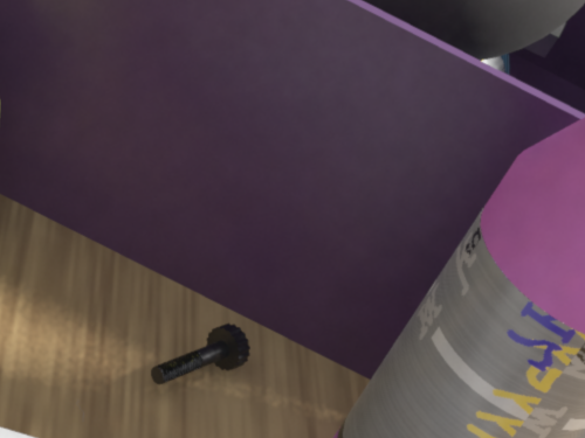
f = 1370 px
Please determine how far apart the bolt at column 217, row 350 and the bottle at column 553, row 296 are. About 12.6 centimeters.
Quick one: depth of the bottle at column 553, row 296? About 34.2 centimeters.
Tell me the distance between the camera and the bolt at column 217, row 350. About 42.9 centimeters.
Please tell me whether pixel column 35, row 173 or pixel column 582, row 63 is farther from the camera. Pixel column 582, row 63.
i need the depth for pixel column 331, row 16 About 40.1 centimeters.
Which sits closer to the camera, pixel column 570, row 282 or pixel column 229, row 224, in this frame? Pixel column 570, row 282.
Please tell me the depth of pixel column 351, row 386 as seen from the camera. About 46.0 centimeters.
Next, the distance between pixel column 229, row 224 and pixel column 331, row 16. About 8.2 centimeters.
